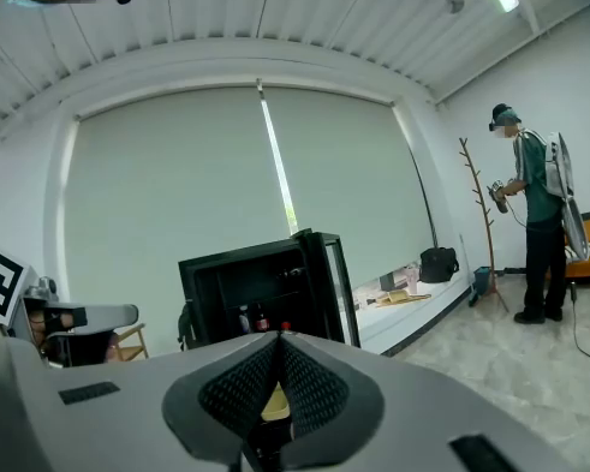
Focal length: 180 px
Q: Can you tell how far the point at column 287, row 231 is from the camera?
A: 4.3 feet
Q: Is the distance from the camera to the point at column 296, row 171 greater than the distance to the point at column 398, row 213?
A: no
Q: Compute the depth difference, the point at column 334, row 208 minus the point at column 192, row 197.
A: 1.1 feet
